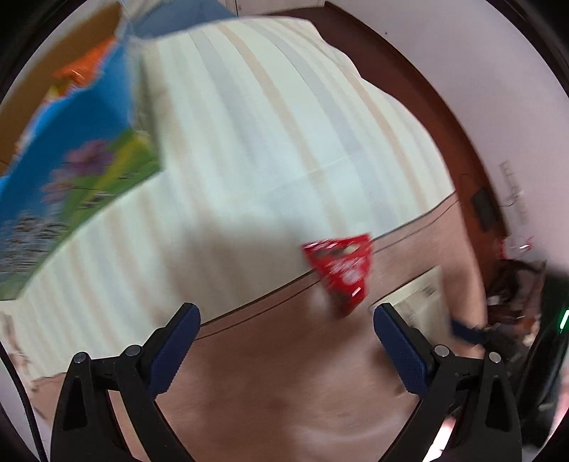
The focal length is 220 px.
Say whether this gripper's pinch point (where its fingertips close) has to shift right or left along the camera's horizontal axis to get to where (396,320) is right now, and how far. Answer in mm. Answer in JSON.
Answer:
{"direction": "right", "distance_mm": 50}

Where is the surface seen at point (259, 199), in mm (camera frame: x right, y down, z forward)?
(-22, -33, 176)

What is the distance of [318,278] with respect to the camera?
181mm

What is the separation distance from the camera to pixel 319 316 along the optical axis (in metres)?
0.181

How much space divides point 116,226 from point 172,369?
0.508 ft

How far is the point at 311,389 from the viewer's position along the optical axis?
168 millimetres

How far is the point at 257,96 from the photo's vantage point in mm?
173

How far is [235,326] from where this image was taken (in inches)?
7.02

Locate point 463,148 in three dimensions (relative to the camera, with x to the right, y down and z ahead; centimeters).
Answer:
(115.4, -60.3, 99.2)

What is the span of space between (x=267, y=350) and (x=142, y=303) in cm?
12.3

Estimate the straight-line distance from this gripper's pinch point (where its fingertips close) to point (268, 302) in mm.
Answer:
54

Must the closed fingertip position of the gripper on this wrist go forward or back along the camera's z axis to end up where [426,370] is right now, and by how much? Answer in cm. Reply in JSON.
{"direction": "back", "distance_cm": 7.6}

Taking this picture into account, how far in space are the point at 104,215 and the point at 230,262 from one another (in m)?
0.136

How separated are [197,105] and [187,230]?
0.400ft

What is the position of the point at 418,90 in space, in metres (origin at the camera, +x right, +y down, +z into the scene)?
(0.865, -0.988, 0.997)

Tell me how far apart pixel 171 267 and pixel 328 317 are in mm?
141

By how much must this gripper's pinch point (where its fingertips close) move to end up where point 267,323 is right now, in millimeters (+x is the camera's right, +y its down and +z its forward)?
(-16, 37, 50)

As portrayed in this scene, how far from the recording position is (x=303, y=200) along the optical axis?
17.6 centimetres

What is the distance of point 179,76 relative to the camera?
6.80 inches

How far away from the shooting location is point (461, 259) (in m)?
0.193

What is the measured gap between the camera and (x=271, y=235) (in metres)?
0.177

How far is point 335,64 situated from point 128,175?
0.817 feet
